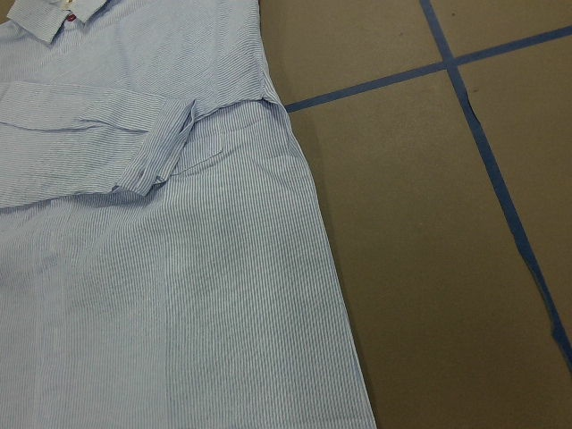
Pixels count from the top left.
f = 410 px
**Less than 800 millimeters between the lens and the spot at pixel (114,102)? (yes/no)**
Yes.

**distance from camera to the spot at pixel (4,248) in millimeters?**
It's 430 millimeters away.

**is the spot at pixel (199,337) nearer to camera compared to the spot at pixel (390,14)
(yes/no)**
Yes.

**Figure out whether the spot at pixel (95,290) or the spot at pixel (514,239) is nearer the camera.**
The spot at pixel (514,239), I think.

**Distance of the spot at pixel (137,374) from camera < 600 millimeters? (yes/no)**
Yes.

